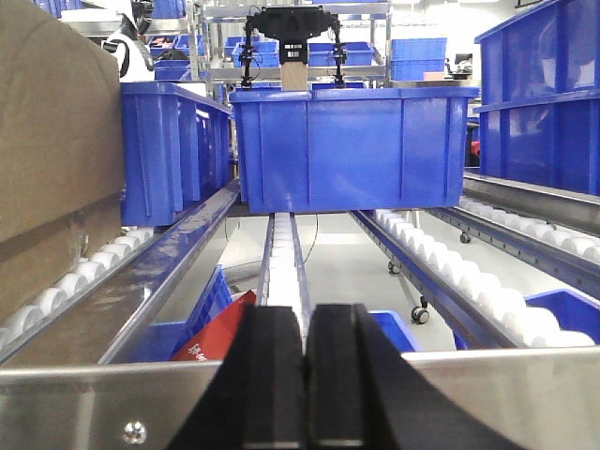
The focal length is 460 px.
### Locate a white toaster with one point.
white toaster not found

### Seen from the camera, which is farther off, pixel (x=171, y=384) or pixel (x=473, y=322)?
pixel (x=473, y=322)

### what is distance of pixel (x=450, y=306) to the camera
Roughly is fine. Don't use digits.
fifteen inches

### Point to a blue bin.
(x=351, y=146)

